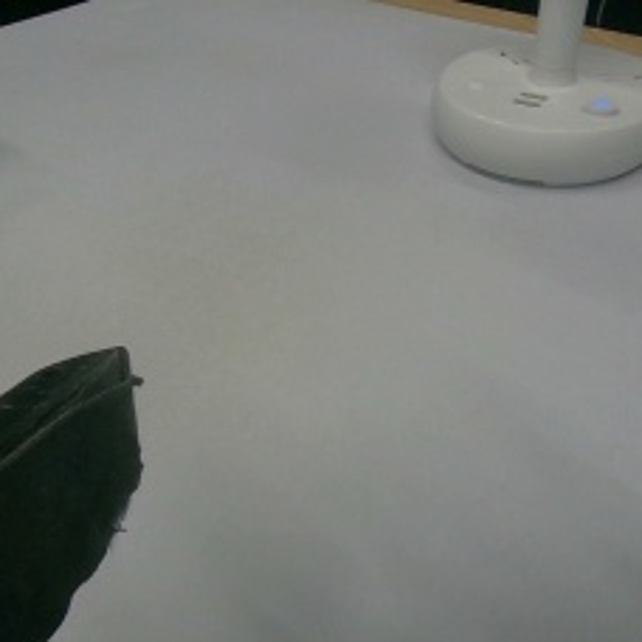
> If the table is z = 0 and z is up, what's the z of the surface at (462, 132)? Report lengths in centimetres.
2
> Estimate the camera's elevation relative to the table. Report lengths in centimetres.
15
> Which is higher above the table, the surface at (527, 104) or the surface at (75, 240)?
surface at (527, 104)
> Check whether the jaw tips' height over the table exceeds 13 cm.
No.
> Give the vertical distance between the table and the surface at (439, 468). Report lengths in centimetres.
0
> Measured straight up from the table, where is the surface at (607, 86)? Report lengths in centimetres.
3
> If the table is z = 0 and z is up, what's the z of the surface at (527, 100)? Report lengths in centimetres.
3
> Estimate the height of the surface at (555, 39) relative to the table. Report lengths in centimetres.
5
